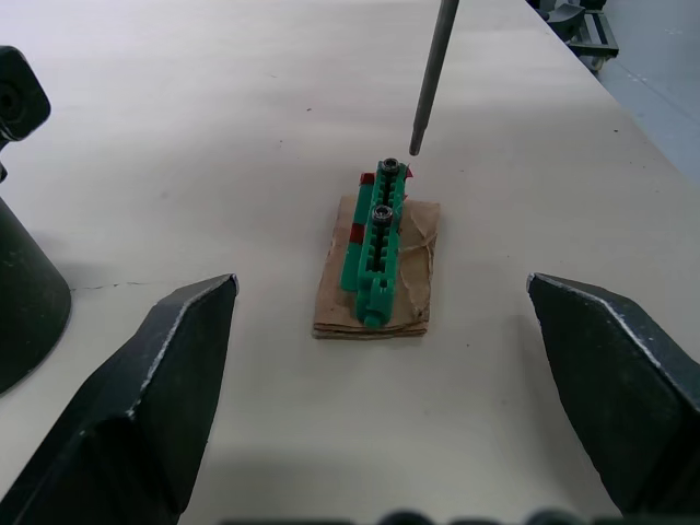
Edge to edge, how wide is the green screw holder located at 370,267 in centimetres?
around 1.2 centimetres

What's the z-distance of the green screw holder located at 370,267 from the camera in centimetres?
around 9.7 centimetres

